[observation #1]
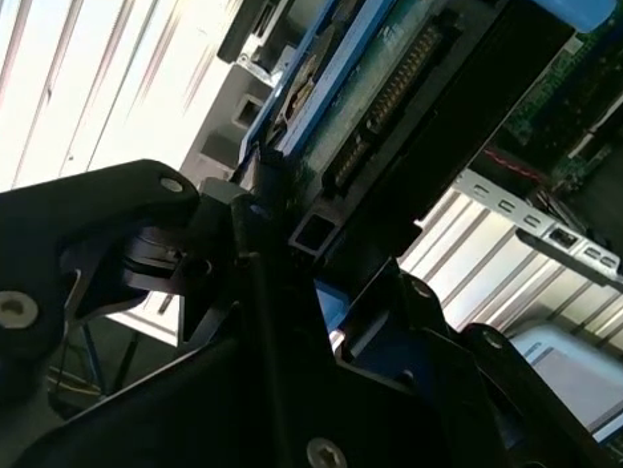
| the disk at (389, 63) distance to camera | 114 millimetres |
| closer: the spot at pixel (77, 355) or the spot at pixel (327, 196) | The spot at pixel (327, 196) |
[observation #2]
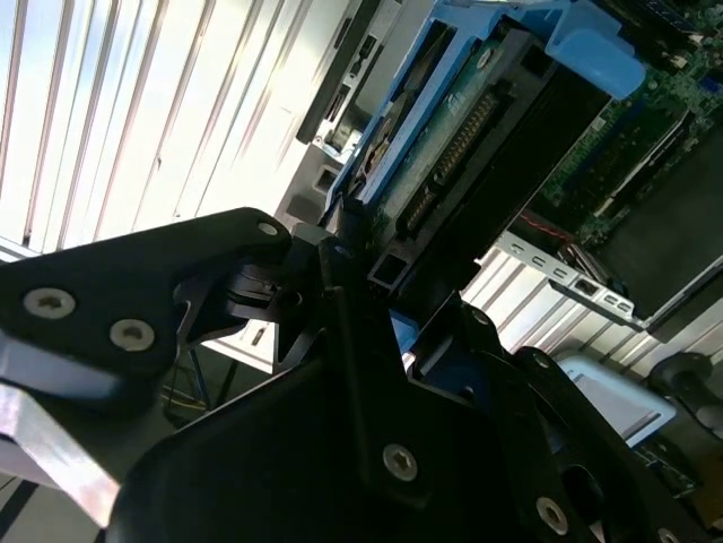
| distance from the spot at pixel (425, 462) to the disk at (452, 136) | 77 millimetres |
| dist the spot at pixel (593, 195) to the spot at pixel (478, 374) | 393 millimetres |
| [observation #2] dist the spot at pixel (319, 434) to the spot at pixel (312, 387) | 10 millimetres |
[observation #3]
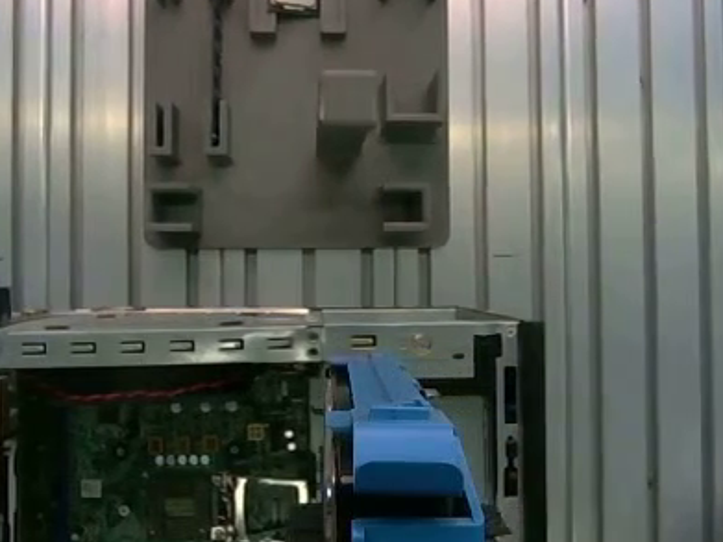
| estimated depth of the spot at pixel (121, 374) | 334 millimetres |
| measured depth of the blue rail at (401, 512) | 118 millimetres |
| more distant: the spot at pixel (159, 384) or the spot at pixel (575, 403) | The spot at pixel (575, 403) |
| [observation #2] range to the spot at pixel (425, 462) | 70 millimetres |
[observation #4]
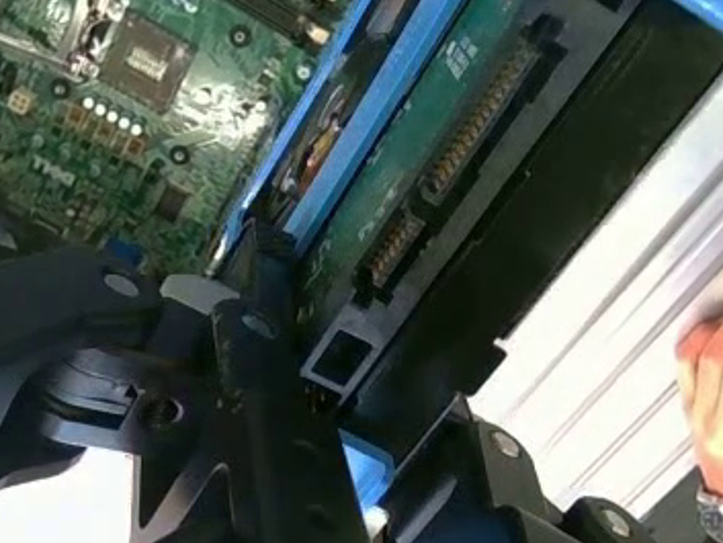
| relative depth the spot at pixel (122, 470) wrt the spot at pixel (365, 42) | 399 millimetres |
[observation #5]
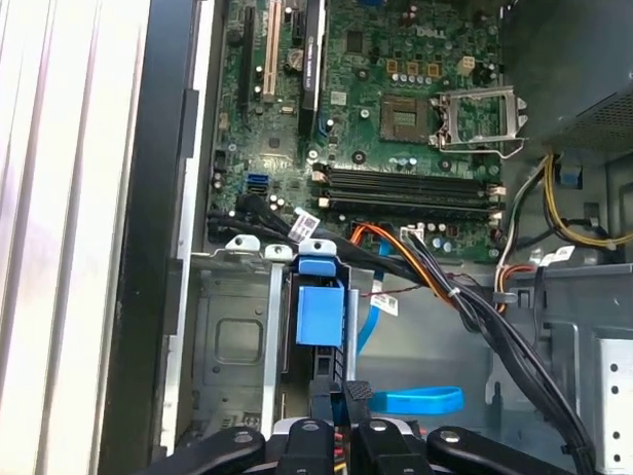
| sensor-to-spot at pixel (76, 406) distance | 312 millimetres |
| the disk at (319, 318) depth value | 184 millimetres |
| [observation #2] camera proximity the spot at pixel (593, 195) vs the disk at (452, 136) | The disk at (452, 136) |
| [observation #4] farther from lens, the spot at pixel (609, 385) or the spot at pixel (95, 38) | The spot at pixel (609, 385) |
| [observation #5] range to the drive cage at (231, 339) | 328 millimetres |
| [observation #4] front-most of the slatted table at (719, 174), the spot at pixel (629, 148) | The spot at pixel (629, 148) |
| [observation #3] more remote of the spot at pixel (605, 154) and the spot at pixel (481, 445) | The spot at pixel (605, 154) |
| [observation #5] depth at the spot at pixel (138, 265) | 164 millimetres |
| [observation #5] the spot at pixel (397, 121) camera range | 351 millimetres |
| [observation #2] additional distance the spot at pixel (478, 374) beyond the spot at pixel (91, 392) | 38 millimetres |
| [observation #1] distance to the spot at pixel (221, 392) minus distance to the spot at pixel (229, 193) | -51 millimetres |
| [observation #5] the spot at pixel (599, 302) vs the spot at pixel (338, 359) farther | The spot at pixel (599, 302) |
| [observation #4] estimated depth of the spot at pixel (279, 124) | 455 millimetres |
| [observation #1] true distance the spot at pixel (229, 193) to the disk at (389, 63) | 48 millimetres |
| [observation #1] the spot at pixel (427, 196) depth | 120 millimetres |
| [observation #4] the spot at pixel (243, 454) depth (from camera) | 90 millimetres |
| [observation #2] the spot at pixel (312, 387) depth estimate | 82 millimetres |
